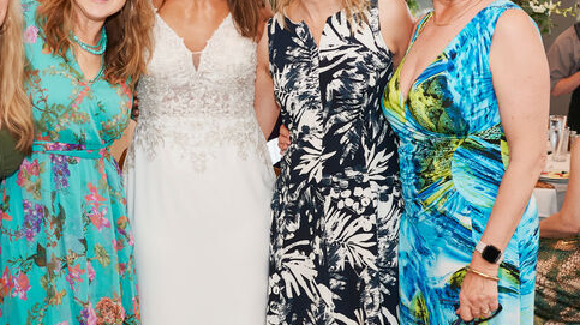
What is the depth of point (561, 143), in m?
3.762
